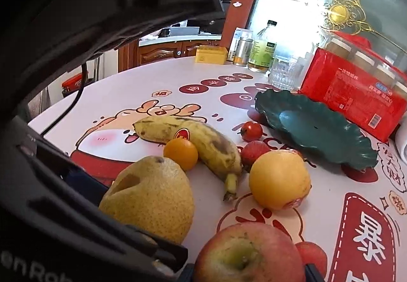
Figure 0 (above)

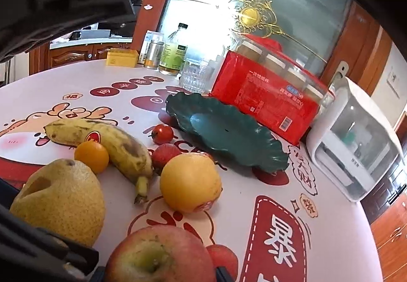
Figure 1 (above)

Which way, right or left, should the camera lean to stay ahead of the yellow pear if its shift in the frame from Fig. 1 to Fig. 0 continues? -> right
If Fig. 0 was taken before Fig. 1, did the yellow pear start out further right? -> yes
